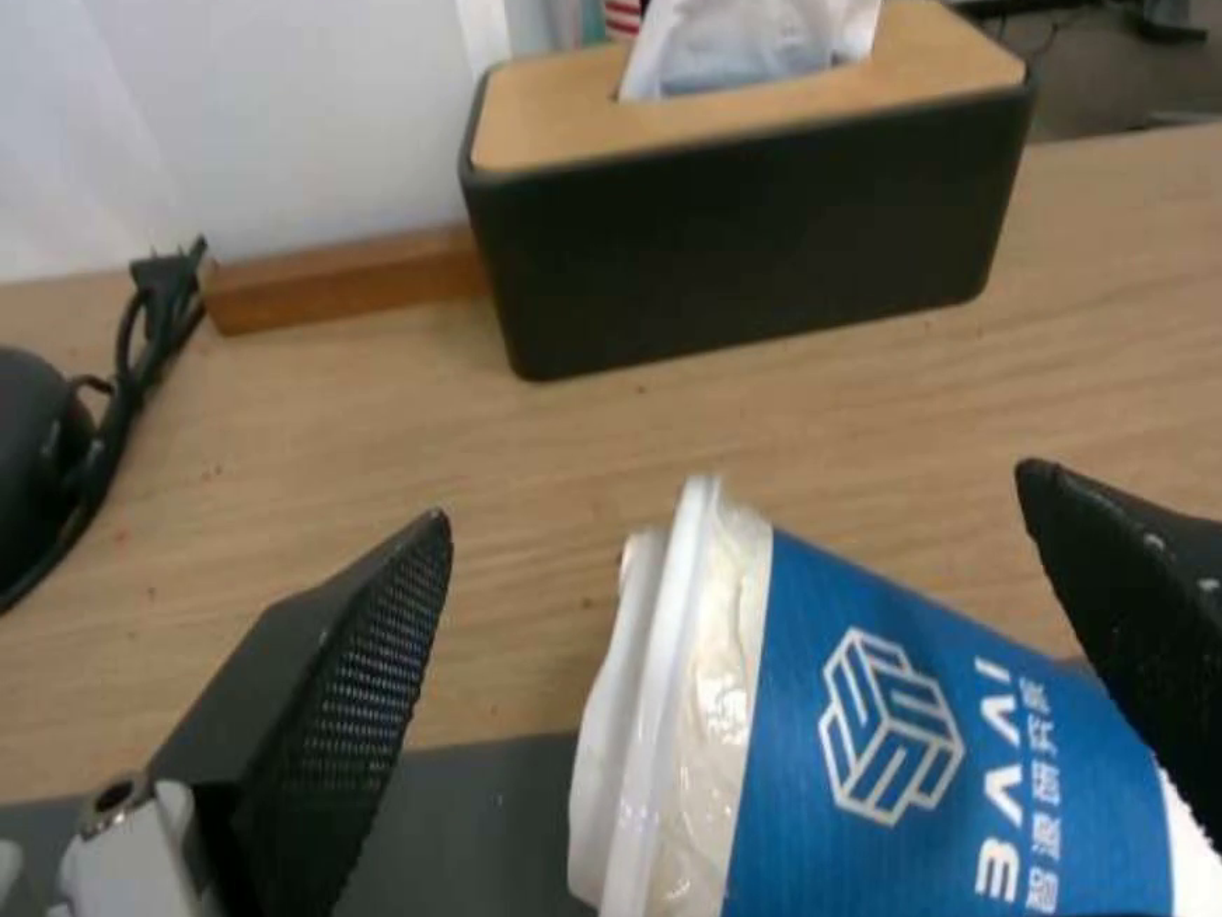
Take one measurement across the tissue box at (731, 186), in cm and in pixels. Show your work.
Real size ≈ 24.1 cm
Edge pixels: (473, 231), (1025, 135)
Size in the image = sqrt((1025 - 473)^2 + (231 - 135)^2) = 560 px
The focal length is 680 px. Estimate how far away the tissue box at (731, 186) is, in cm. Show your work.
Distance = focal length * real size / size in the image = 680 * 24.1 / 560 = 29.3 cm
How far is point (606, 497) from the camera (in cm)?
28.8
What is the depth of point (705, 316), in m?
0.323
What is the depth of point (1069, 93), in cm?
200.2
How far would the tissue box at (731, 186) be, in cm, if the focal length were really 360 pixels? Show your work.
Distance = focal length * real size / size in the image = 360 * 24.1 / 560 = 15.5 cm
